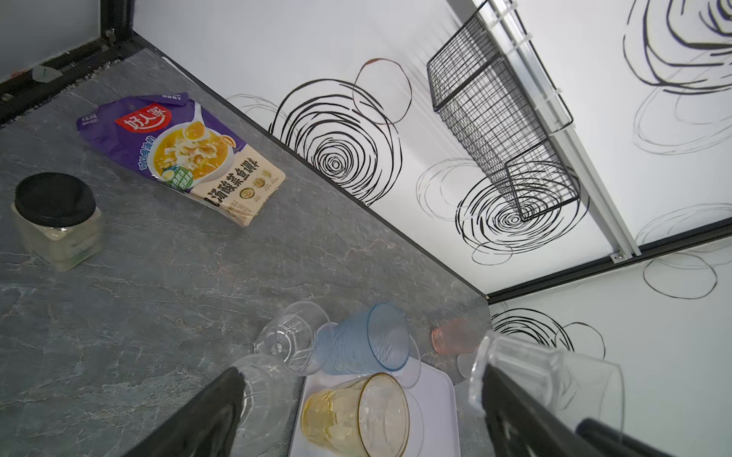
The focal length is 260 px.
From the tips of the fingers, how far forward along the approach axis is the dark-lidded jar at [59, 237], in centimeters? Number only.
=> 13.2
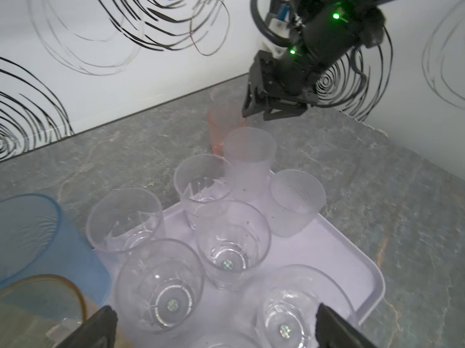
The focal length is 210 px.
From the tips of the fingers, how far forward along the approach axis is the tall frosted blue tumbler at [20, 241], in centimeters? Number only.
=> 10.4
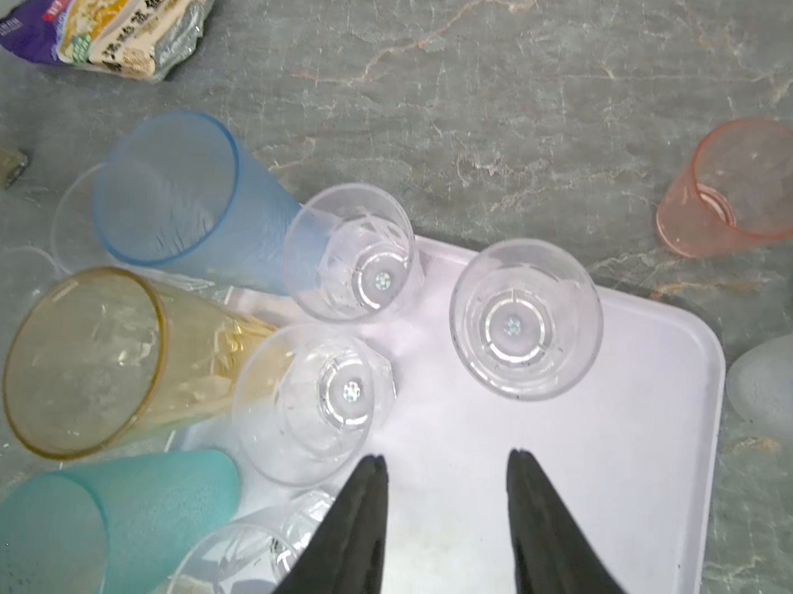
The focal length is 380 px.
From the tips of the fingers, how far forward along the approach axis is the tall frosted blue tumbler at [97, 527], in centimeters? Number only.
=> 4.5
